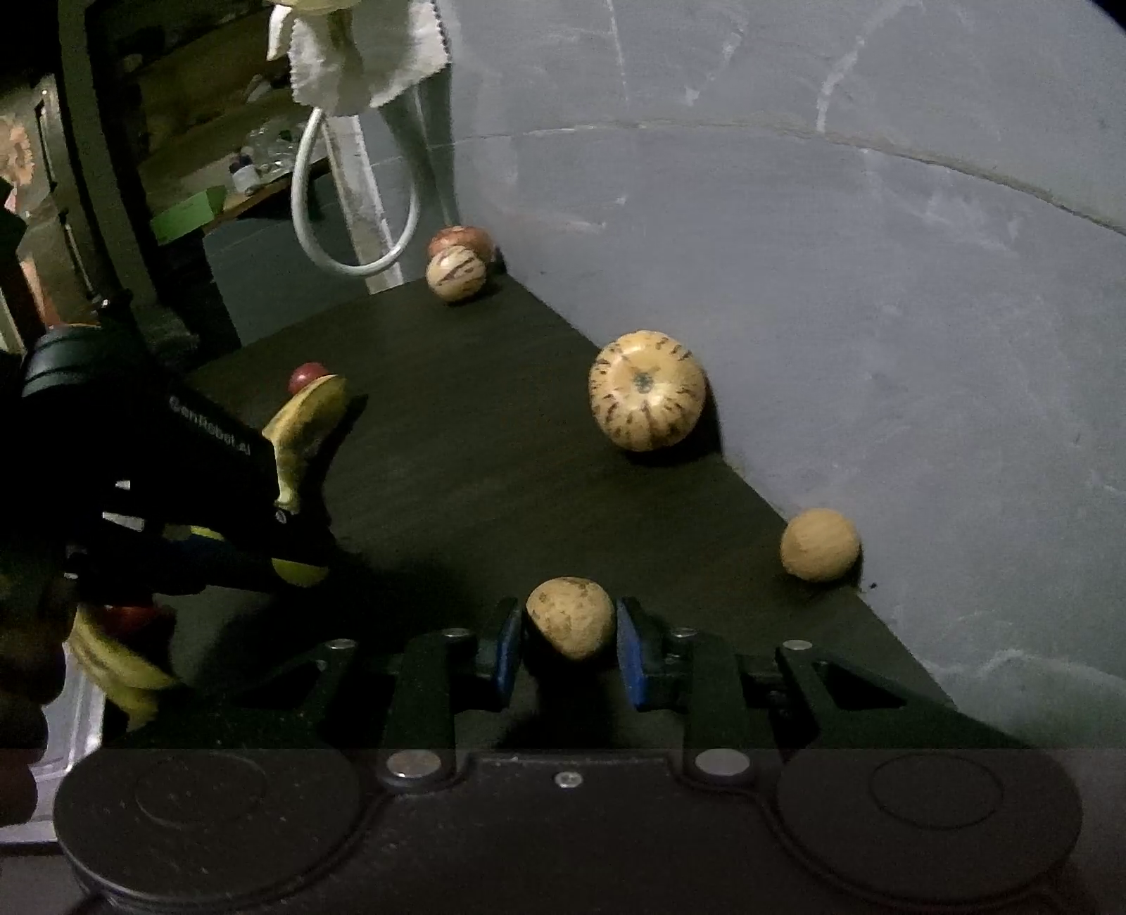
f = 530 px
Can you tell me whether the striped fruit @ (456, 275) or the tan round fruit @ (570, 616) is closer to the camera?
the tan round fruit

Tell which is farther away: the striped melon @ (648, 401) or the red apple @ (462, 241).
the red apple

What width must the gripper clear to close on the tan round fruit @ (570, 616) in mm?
26 millimeters

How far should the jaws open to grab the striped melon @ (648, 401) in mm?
52 millimeters

